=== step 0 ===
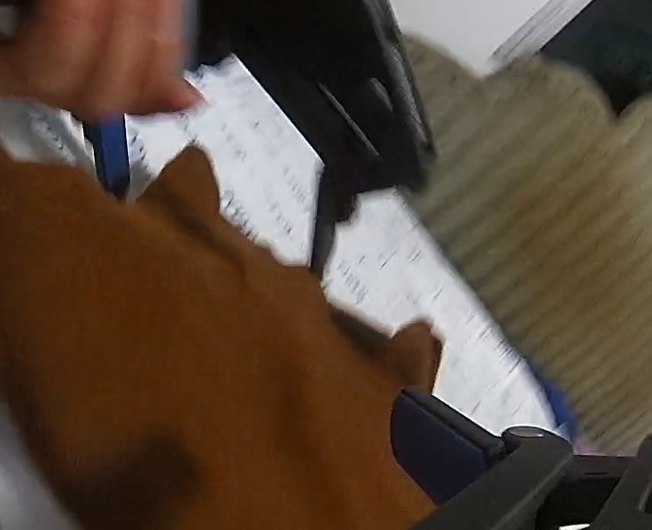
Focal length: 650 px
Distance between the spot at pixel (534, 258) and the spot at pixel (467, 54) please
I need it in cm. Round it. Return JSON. {"result_cm": 53}
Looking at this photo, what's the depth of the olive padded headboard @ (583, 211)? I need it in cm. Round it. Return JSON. {"result_cm": 154}
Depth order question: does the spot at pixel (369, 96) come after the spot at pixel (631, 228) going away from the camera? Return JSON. {"result": false}
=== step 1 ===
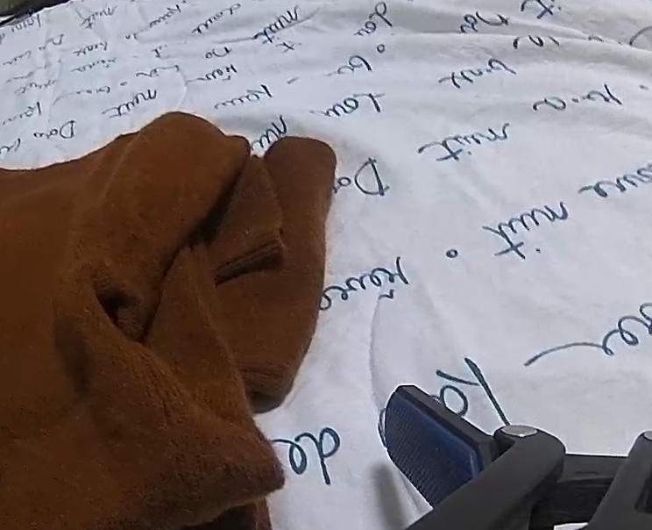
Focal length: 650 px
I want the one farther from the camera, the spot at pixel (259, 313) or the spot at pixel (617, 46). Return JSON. {"result": "spot at pixel (617, 46)"}
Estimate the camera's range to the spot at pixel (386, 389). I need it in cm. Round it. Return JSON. {"result_cm": 19}
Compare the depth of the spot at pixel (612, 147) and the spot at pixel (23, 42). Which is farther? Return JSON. {"result": "spot at pixel (23, 42)"}
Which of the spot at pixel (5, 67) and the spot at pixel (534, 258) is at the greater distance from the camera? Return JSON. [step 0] {"result": "spot at pixel (534, 258)"}
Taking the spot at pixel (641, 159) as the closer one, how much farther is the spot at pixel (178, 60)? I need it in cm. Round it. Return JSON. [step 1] {"result_cm": 24}
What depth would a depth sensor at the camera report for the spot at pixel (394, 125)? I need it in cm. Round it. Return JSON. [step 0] {"result_cm": 20}
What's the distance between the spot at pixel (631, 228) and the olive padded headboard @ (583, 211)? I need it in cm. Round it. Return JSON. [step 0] {"result_cm": 18}
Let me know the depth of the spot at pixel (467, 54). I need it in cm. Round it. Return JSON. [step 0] {"result_cm": 136}
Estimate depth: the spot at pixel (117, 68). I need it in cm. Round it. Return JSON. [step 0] {"result_cm": 15}
